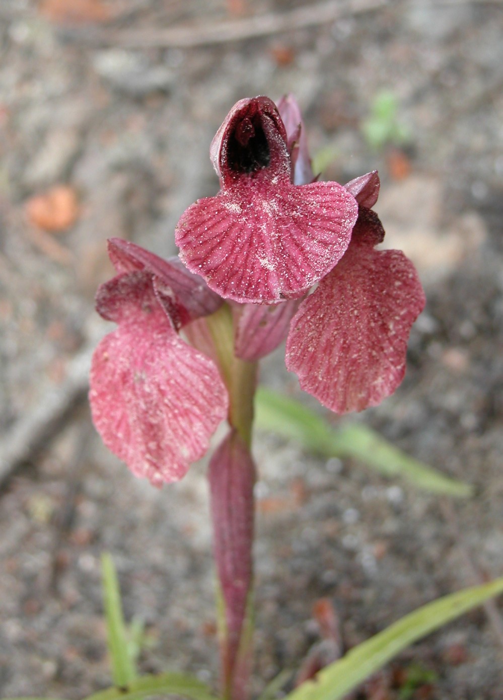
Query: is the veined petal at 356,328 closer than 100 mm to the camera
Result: No
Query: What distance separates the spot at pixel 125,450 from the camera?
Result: 5.7 in
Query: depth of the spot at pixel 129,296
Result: 5.6 in
